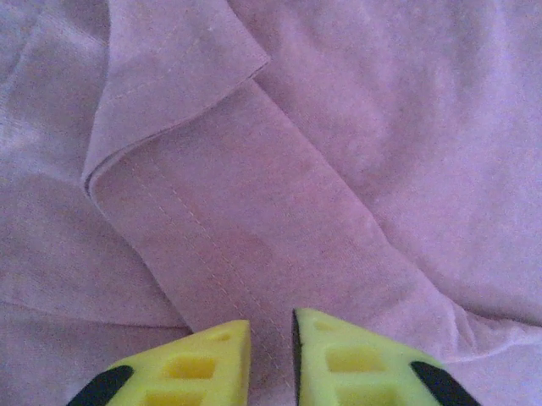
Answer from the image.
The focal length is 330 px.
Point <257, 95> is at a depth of 10 cm.
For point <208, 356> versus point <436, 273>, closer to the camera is point <208, 356>.
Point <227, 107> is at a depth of 10 cm.
